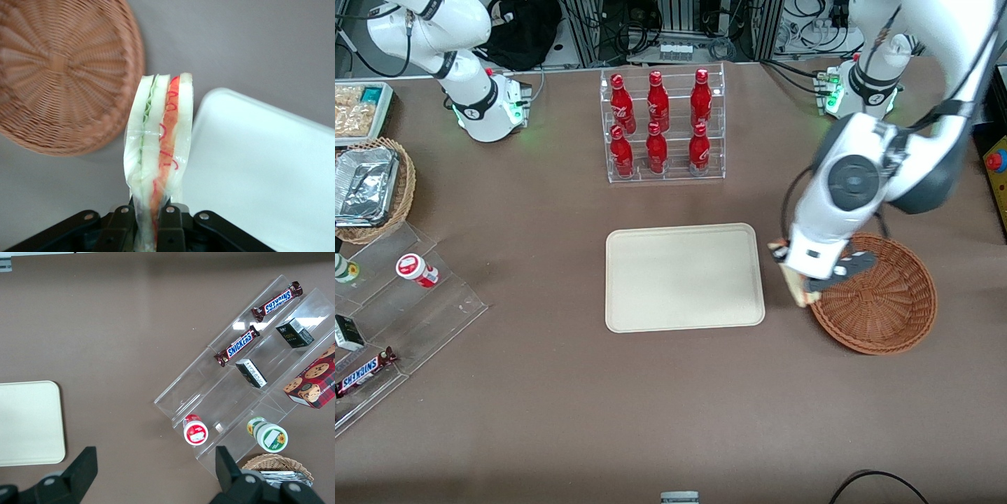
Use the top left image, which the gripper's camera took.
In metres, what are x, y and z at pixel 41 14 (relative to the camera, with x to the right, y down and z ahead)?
(-0.201, -0.179, 0.318)

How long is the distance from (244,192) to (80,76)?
1.178 ft

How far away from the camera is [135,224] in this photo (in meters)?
0.114

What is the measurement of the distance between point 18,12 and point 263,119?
43.2 centimetres

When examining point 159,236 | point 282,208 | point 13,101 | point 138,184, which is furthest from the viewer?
point 282,208

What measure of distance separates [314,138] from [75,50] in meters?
0.425

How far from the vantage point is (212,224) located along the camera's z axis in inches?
4.03

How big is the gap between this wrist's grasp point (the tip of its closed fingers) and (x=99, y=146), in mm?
190

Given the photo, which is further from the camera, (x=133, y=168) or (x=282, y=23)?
(x=282, y=23)

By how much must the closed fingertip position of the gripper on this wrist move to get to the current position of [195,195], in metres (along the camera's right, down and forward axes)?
(0.063, 0.076, 0.228)

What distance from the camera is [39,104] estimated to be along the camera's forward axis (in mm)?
356

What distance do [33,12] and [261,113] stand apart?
1.317 ft

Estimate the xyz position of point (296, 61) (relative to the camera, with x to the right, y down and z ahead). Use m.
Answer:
(0.202, -0.107, 0.320)

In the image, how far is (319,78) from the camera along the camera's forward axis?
0.323 meters

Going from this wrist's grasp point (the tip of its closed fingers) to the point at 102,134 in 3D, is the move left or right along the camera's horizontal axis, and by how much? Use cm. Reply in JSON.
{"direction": "left", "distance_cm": 9.3}

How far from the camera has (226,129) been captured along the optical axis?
35.4 cm

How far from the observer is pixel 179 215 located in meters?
0.112

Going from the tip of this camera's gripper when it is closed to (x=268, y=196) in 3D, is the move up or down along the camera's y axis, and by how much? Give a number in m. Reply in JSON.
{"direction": "down", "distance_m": 0.074}

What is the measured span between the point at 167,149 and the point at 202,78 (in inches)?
9.16

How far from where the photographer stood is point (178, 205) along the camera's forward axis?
128mm

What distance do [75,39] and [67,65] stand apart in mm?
45

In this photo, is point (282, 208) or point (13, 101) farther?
point (282, 208)

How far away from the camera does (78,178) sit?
40.2cm

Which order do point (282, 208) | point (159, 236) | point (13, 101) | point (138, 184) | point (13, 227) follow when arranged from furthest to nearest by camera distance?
point (13, 227) > point (282, 208) > point (13, 101) > point (138, 184) > point (159, 236)

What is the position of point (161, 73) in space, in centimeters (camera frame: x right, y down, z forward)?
(-1.2, -9.2, 33.9)

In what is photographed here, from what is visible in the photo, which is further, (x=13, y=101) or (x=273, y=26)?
(x=13, y=101)

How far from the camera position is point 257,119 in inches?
13.57
